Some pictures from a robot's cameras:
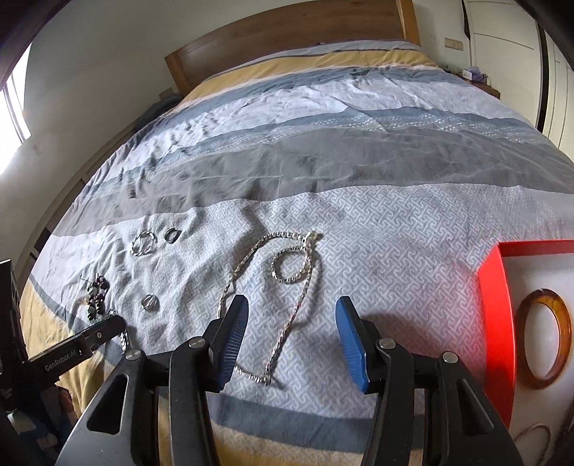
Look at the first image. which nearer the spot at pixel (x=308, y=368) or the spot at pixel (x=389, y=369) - the spot at pixel (x=389, y=369)
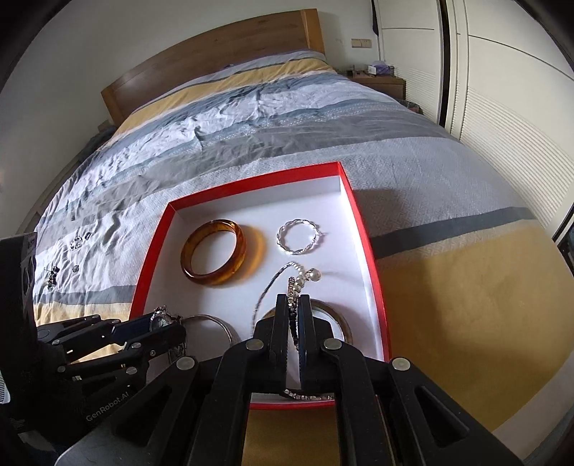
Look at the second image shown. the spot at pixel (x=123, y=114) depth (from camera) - 48.8 inches
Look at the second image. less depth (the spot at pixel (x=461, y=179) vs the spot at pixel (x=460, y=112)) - the spot at pixel (x=461, y=179)
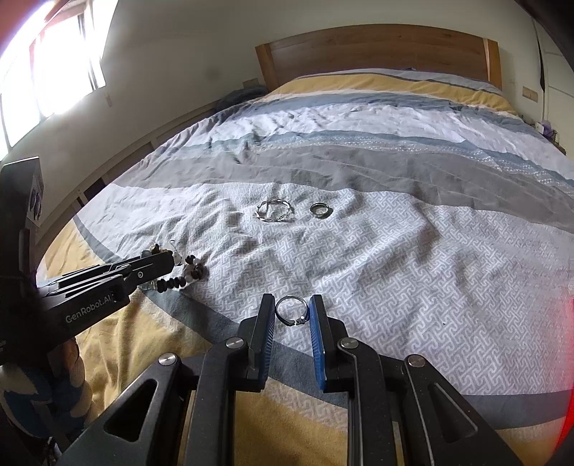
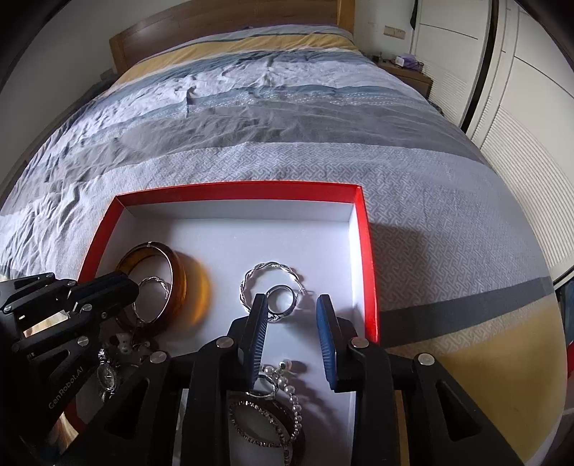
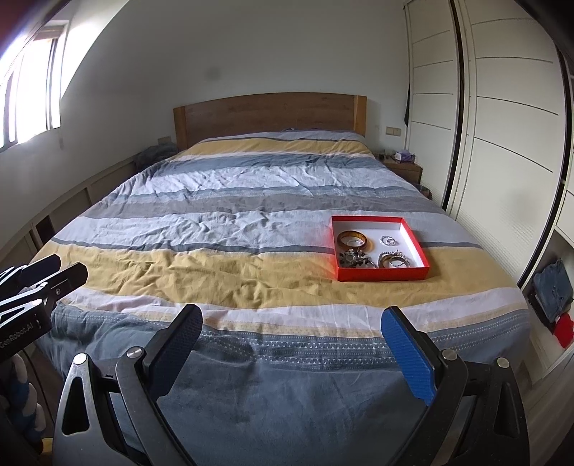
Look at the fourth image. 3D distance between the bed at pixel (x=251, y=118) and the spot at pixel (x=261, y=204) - 7.0 inches
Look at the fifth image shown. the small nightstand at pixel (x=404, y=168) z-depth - 67.3 inches
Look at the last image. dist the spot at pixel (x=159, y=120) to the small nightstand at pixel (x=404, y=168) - 96.8 inches
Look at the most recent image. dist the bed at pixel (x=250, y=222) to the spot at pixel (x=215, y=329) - 14.5 inches
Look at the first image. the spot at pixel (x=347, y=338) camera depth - 3.6 inches
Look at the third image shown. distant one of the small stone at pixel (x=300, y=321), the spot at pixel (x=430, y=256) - the spot at pixel (x=430, y=256)
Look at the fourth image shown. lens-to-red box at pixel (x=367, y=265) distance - 4.3 inches
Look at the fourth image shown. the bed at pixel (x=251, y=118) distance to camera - 10.1 inches
